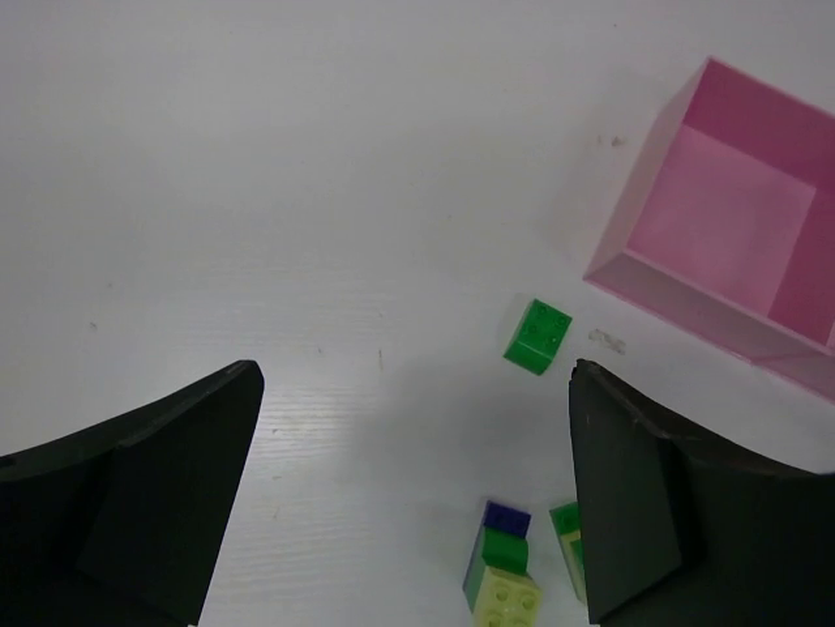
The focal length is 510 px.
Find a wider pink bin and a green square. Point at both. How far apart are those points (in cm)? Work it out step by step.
Wider pink bin: at (718, 242), depth ≈ 40.9 cm
Green square: at (543, 327), depth ≈ 37.3 cm
Difference across the image ≈ 16.5 cm
Depth difference = 40.9 - 37.3 = 3.6 cm
Total distance = √(difference across the image² + depth difference²) = √(16.5² + 3.6²) = 16.9 cm
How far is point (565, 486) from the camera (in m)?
0.37
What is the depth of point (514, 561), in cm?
33.6
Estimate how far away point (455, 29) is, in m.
0.43
